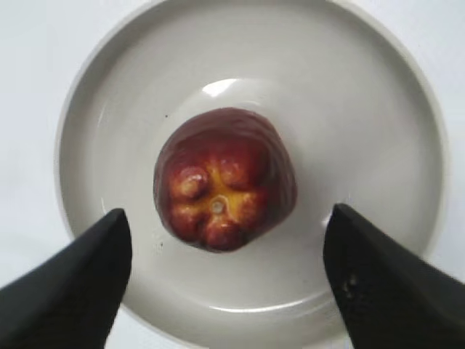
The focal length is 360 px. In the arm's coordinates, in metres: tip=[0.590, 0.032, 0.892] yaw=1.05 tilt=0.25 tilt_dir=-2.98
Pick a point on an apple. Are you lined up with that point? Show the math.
Apple: at (224, 178)
Where the gripper would land: (240, 206)
Offset right in the image: about -0.007 m
Offset up in the image: about 0.012 m
Image right, in the arm's axes = (cos(yaw), sin(yaw)) = (cos(1.05), sin(1.05)) = (0.498, 0.867)
Image up, in the arm's axes = (-sin(yaw), cos(yaw)) = (-0.867, 0.498)
Move = offset right * image right + offset up * image up = -0.007 * (0.498, 0.867) + 0.012 * (-0.867, 0.498) = (-0.014, 0.000) m
Target = tip + move = (0.590, 0.032) + (-0.014, 0.000) = (0.576, 0.032) m
Distance to move = sqrt((-0.014)^2 + 0.000^2) = 0.014 m
Lined up (within 0.02 m)? 0.014 < 0.02, so yes
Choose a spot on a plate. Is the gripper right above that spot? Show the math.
Plate: at (378, 109)
Where the gripper would land: (240, 206)
Offset right in the image: about 0.071 m
Offset up in the image: about 0.035 m
Image right, in the arm's axes = (cos(yaw), sin(yaw)) = (cos(1.05), sin(1.05)) = (0.498, 0.867)
Image up, in the arm's axes = (-sin(yaw), cos(yaw)) = (-0.867, 0.498)
Move = offset right * image right + offset up * image up = 0.071 * (0.498, 0.867) + 0.035 * (-0.867, 0.498) = (0.005, 0.079) m
Target = tip + move = (0.590, 0.032) + (0.005, 0.079) = (0.595, 0.111) m
Distance to move = sqrt(0.005^2 + 0.079^2) = 0.079 m
Lined up (within 0.02 m)? 0.079 >= 0.02, so no
